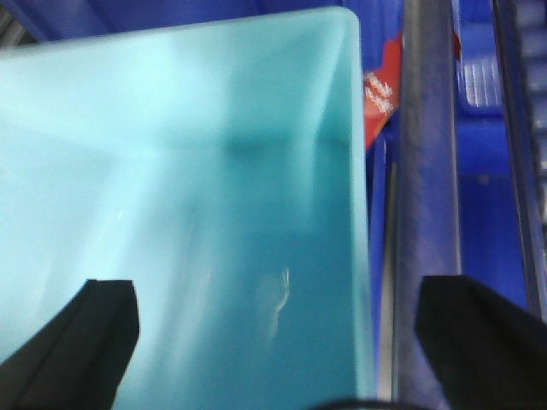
(1) Point column 76, row 307 and point column 210, row 163: which one is nearer to the camera? Answer in JSON.
Solution: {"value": "point column 76, row 307"}
(2) What's the depth to point column 439, row 256, in inches? Answer in JSON.
Solution: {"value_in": 9.3}
(3) Next: point column 529, row 235 or point column 508, row 327, which is closer to the camera? Answer in JSON.
Solution: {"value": "point column 508, row 327"}
